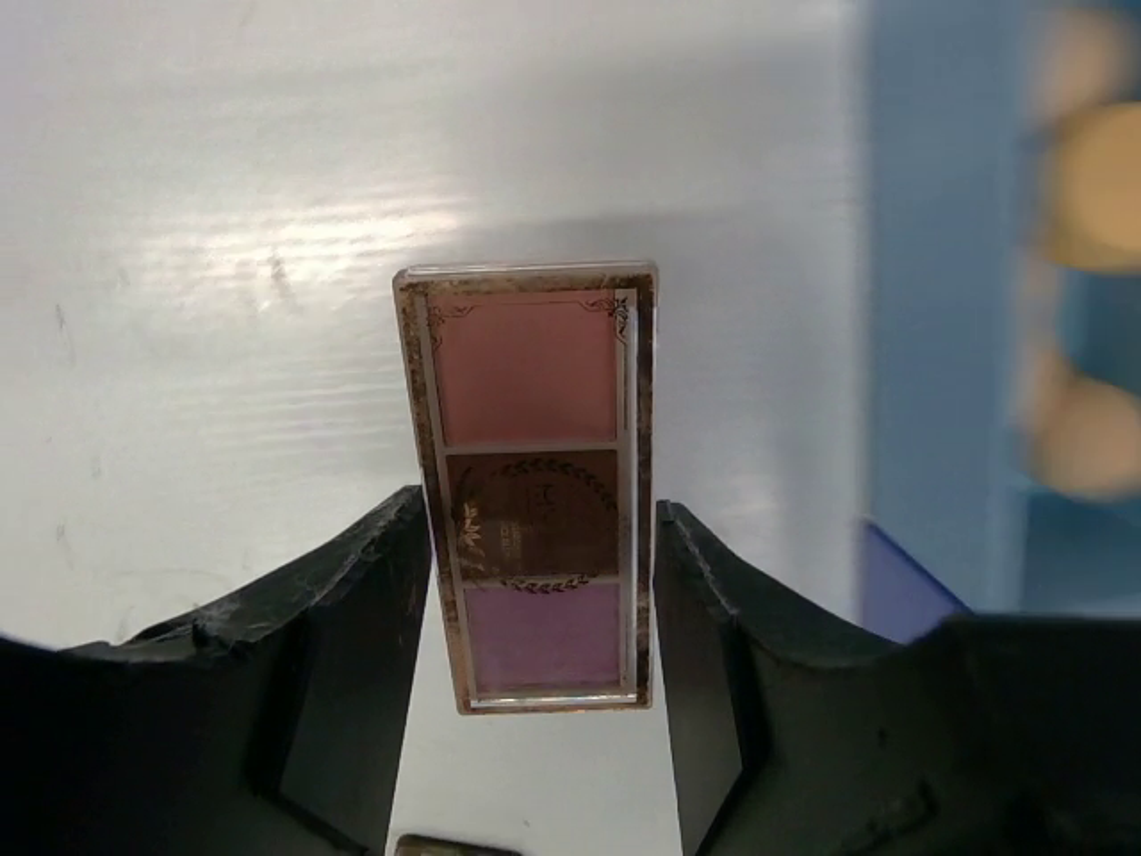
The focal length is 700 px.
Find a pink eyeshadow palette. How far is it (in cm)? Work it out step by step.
Position in the image: (528, 361)
Endpoints: (426, 491), (649, 485)
Apparent size = sqrt((649 - 426)^2 + (491 - 485)^2) = 223 px
True size: about 4.3 cm
Depth = focal length * true size / apparent size = 700 * 4.3 / 223 = 13.5 cm
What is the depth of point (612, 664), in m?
0.157
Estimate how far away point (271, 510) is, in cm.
23.0
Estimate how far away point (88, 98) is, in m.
0.190
